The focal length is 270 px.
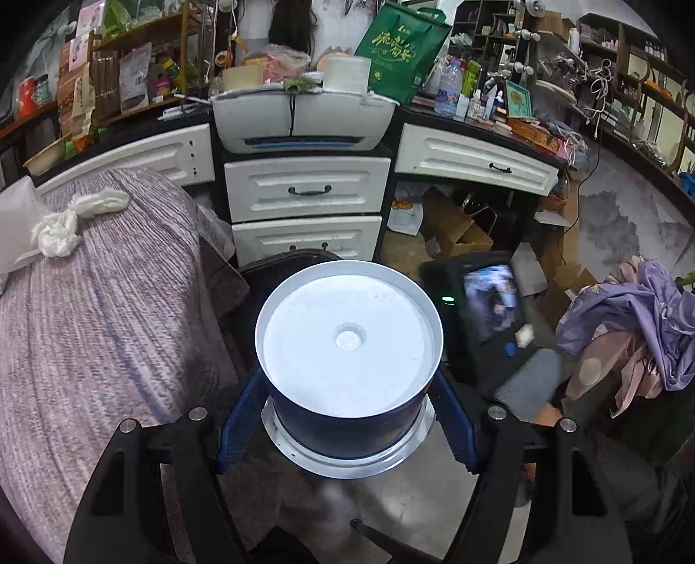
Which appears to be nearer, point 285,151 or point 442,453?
point 285,151

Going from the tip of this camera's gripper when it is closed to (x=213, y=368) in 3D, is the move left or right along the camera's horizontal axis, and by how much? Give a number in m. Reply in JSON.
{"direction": "left", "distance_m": 0.083}

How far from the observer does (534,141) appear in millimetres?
704

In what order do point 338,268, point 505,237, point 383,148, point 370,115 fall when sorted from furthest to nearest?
point 505,237 → point 383,148 → point 370,115 → point 338,268

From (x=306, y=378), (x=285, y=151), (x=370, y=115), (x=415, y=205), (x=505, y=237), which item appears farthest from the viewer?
(x=505, y=237)

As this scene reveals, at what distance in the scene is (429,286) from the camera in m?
0.150

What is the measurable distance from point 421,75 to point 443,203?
1.934 feet

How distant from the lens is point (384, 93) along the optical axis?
0.571 meters

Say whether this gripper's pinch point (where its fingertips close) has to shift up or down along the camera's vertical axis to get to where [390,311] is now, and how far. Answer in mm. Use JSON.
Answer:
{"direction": "up", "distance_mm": 28}

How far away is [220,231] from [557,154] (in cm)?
124.3

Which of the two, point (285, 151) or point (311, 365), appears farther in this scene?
point (285, 151)

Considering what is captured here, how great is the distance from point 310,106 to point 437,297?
511 millimetres

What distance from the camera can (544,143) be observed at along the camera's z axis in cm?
69.4

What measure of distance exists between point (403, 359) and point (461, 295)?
0.269ft

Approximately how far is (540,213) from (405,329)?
1.396 meters

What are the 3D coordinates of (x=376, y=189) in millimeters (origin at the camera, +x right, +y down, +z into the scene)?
(76, -282, 700)

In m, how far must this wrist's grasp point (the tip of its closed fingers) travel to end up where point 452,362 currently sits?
0.062

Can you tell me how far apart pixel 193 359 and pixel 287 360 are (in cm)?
7.4

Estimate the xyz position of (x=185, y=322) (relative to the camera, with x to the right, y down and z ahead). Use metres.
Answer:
(-0.089, 0.017, 0.125)

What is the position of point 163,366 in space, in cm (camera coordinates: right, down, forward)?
(-9.0, 3.6, 10.3)

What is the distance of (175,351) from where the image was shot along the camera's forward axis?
0.110 m

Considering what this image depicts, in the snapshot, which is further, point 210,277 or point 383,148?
point 383,148

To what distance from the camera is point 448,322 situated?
0.142 meters

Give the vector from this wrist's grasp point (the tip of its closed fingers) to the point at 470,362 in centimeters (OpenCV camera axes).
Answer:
(6.6, 0.4, 0.0)

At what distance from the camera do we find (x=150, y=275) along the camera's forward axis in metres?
0.141

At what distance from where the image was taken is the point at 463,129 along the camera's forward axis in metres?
0.607

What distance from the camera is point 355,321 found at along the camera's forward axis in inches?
3.49
